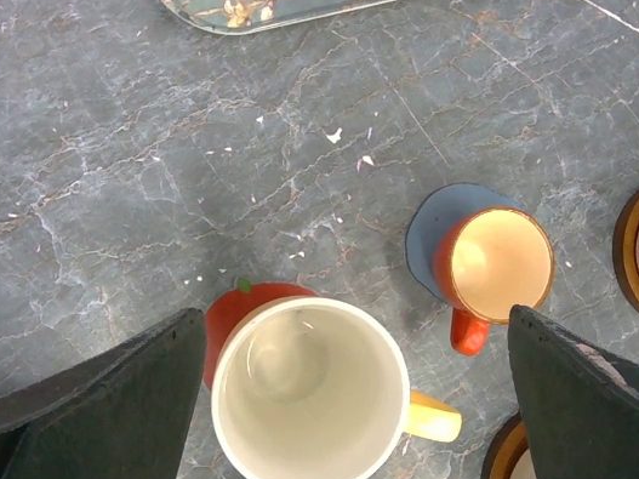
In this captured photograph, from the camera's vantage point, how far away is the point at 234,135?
31.6 centimetres

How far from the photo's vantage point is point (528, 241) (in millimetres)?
289

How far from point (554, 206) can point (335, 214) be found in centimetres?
15.6

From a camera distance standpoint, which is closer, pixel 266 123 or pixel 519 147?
pixel 266 123

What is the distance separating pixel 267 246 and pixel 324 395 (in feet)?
0.304

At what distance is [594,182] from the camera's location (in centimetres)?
35.9

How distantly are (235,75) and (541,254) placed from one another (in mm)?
206

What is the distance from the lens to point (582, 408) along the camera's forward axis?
9.4 centimetres

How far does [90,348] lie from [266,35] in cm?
20.7

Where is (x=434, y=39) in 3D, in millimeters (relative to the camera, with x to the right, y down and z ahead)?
(76, -132, 344)

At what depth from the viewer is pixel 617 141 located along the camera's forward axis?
0.365 meters

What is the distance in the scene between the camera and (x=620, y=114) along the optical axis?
36.7cm

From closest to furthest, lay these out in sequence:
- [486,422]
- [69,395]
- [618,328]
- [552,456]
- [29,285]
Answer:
[69,395] < [552,456] < [29,285] < [486,422] < [618,328]

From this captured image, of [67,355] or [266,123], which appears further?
[266,123]

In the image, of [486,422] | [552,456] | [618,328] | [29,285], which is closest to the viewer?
[552,456]

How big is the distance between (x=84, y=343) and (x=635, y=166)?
1.258 ft

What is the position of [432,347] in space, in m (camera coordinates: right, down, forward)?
(0.073, 0.069, 0.330)

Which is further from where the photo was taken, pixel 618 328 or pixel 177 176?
pixel 618 328

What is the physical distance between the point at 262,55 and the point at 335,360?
0.187 metres

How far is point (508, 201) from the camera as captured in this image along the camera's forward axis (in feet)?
1.135

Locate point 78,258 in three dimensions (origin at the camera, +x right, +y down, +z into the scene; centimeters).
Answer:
(-13.1, 1.1, 29.7)

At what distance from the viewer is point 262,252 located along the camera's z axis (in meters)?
0.315

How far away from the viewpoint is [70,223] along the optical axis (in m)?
0.297
